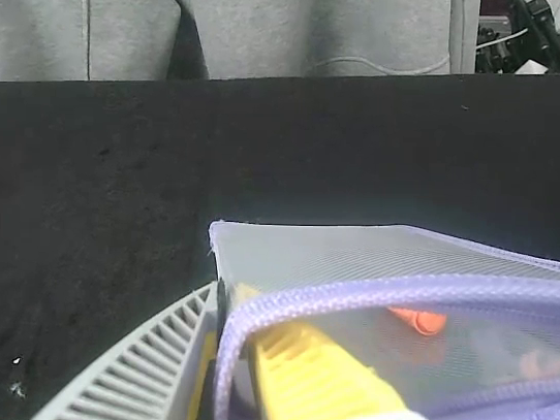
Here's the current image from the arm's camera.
Question: quick q: the spot at pixel (437,391) farther from cam than the spot at pixel (181,104)?
Answer: no

Question: How far back from the lens is the spot at pixel (219,19)? Answer in inches.
Answer: 22.9in

Question: What is the depth value of the spot at pixel (249,122)? Answer in inches.
Answer: 15.2in

Question: the depth at the spot at pixel (208,167)? Answer in inches.
Answer: 14.3in

Question: Can you see whether the spot at pixel (12,184) or the spot at pixel (239,33) is farther from the camera?
Answer: the spot at pixel (239,33)

